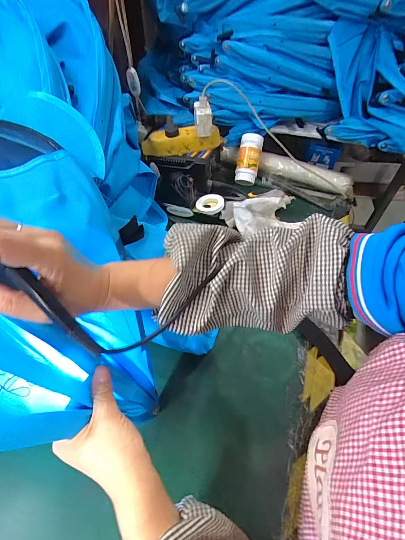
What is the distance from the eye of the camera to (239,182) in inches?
28.31

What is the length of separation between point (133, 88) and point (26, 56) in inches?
9.89

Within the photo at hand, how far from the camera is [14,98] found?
1.446 ft

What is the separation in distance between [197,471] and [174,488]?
3.4 cm

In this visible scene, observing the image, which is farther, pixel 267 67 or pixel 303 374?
pixel 267 67

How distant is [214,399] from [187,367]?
62 mm

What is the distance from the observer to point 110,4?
0.505 metres

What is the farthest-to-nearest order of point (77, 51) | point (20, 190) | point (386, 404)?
point (77, 51)
point (20, 190)
point (386, 404)

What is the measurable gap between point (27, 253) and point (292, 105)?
71.1 centimetres

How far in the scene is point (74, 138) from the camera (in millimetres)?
442

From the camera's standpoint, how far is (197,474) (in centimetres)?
36.2

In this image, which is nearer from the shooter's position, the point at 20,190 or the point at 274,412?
the point at 20,190

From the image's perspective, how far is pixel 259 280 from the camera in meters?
0.293

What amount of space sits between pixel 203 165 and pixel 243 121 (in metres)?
0.185

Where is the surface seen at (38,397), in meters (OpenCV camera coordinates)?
(-0.152, 0.118, 0.273)

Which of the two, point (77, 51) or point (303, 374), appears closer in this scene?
point (303, 374)

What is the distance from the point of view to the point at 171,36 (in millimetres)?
750

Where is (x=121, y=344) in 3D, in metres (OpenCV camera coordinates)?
(-0.086, 0.080, 0.315)

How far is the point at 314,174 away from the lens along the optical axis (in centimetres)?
67.7

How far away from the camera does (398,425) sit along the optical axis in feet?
0.609

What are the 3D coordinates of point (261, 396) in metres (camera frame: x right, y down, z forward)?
(0.085, 0.181, 0.419)

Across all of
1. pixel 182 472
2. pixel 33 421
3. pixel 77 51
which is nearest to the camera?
pixel 33 421
